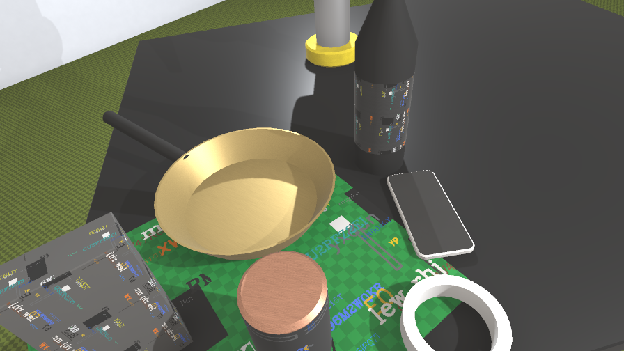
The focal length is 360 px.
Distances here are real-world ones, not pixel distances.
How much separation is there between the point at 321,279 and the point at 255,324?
2.39 inches

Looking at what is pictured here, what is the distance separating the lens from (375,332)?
370 millimetres

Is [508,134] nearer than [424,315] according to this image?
No

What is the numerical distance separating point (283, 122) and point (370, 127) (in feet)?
0.724

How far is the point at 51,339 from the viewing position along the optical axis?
0.267 metres

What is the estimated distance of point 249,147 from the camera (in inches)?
22.77

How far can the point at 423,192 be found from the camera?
49.6 centimetres

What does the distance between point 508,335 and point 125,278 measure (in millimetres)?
337

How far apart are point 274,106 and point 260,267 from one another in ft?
1.475

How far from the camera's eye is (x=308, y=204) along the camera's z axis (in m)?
0.501

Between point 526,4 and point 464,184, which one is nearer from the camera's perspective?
point 464,184

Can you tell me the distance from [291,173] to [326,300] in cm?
28.5

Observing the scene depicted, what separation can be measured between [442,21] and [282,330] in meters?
0.931

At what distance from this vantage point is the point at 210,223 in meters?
0.488

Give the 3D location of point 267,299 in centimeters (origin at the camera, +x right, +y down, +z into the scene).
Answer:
(-3.5, 9.7, 28.6)

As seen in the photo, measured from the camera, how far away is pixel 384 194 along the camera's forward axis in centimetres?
51.1

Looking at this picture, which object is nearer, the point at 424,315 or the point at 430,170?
the point at 424,315

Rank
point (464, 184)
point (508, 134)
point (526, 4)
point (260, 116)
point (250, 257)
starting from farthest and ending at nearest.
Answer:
point (526, 4), point (260, 116), point (508, 134), point (464, 184), point (250, 257)

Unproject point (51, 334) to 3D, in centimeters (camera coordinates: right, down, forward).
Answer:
(-19.0, 11.6, 26.5)

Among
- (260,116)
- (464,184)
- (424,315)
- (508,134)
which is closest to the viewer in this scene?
(424,315)

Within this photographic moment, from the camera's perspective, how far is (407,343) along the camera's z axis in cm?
35.0

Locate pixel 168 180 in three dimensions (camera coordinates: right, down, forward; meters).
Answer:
(-0.200, 0.007, 0.507)

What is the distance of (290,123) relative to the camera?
0.658m
